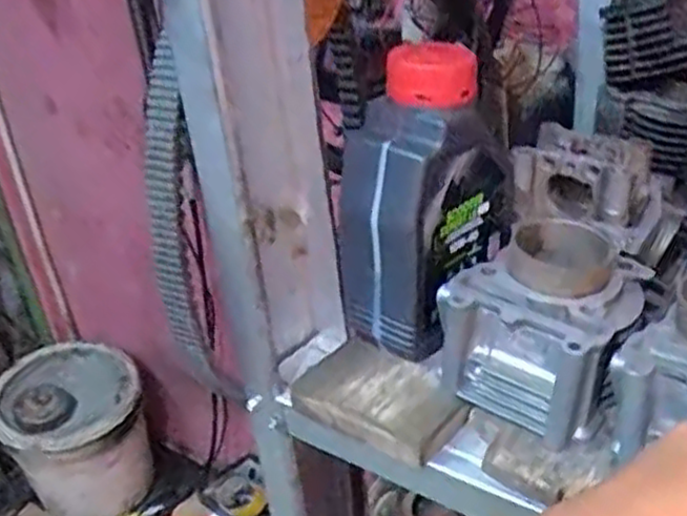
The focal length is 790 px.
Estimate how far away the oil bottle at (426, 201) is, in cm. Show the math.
Edges: (424, 41), (424, 358)
Real size ≈ 20.5 cm
Size in the image = 358 - 41 = 317 px
Depth = focal length × real size / size in the image = 790 × 20.5 / 317 = 51.1 cm
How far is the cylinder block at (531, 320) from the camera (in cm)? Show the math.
Edges: (584, 224), (485, 412)
Real size ≈ 13.4 cm
Size in the image = √((584 - 485)² + (412 - 224)²) = 212 px
Depth = focal length × real size / size in the image = 790 × 13.4 / 212 = 49.9 cm
